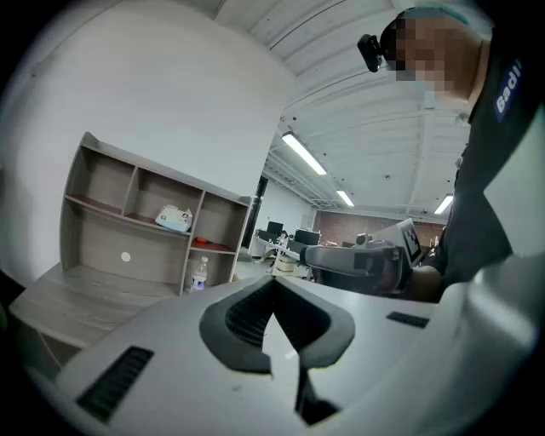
- Is the point at x=312, y=203 more than 3.1 meters from where the picture was taken?
= yes
- depth of the tissues located at x=174, y=219
Answer in m. Digits only.
= 0.46
- Give the depth of the point at x=329, y=105 relative to the camera. Answer in m. Digits only.
= 1.34
- which one is more distant the point at x=359, y=205 or the point at x=188, y=125
= point at x=359, y=205
- What depth does the camera see the point at x=324, y=117 at? Answer in m. Digits only.
= 1.57
- What depth would a depth sensor at the camera report for the point at x=271, y=240? Answer in m. Digits only.
= 3.48
- Depth reading at the point at x=282, y=184? Answer in m. Digits only.
= 4.22
- Please give distance of the tissues located at x=174, y=219 from the point at x=188, y=125. Answer in m. Digits only.
= 0.50
